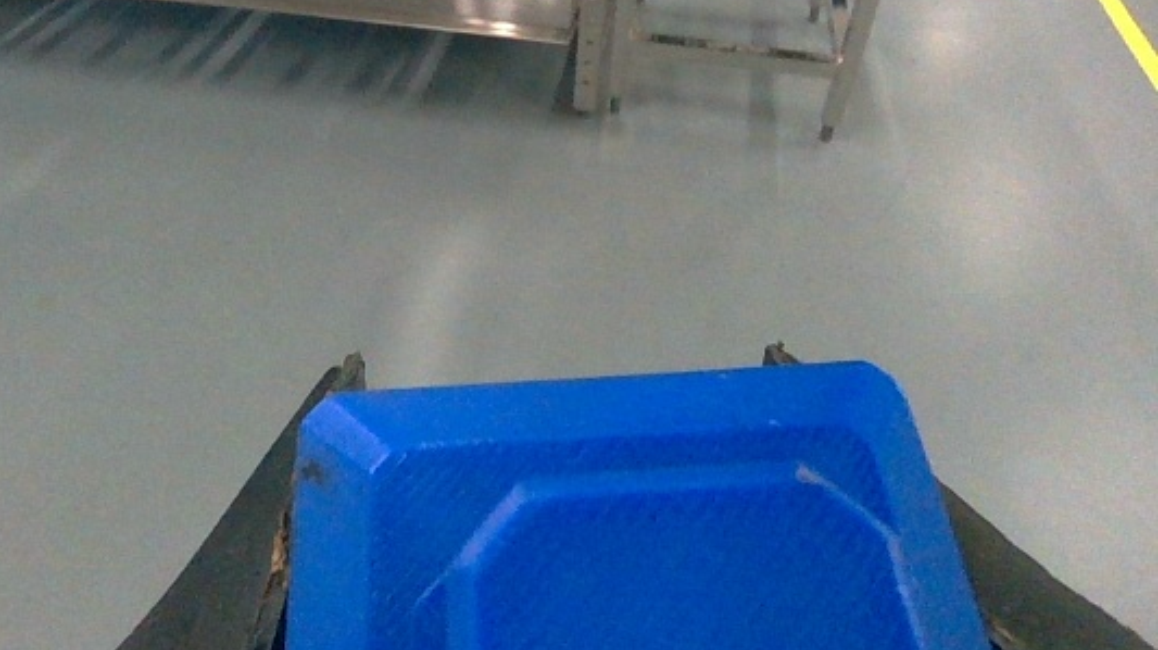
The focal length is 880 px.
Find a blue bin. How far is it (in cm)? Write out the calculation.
Location: (696, 533)
Endpoints: (294, 532), (950, 532)
Size in pixels = 950 − 294 = 656 px
True size ≈ 4.8 cm
Depth = focal length × true size / size in pixels = 880 × 4.8 / 656 = 6.4 cm
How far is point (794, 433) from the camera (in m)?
0.066
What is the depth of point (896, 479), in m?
0.065
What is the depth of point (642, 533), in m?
0.062
